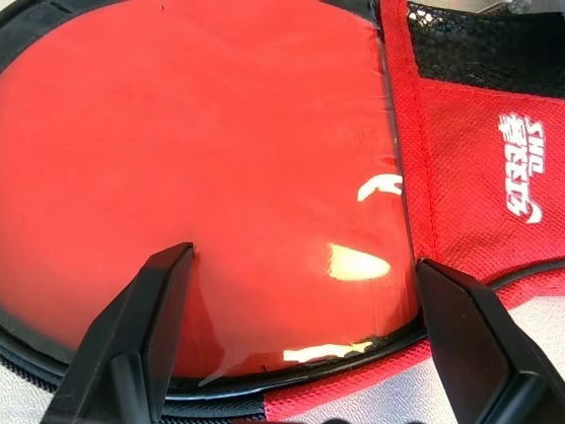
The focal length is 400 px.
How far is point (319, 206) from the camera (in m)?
0.143
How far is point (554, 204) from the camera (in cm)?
13.6
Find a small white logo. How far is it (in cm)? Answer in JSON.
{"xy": [522, 134], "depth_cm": 14.1}
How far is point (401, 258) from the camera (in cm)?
13.5
